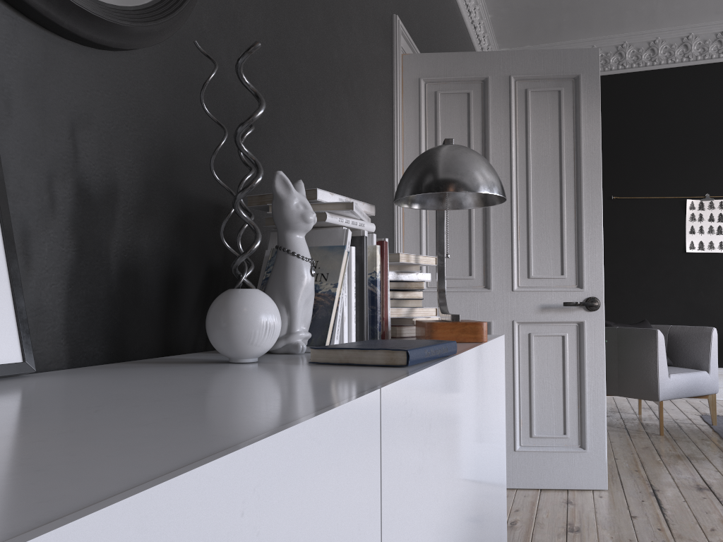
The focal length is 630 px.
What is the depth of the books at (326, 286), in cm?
156.1
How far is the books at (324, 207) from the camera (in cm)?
170.0
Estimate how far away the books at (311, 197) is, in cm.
170.9
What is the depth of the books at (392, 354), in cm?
120.1
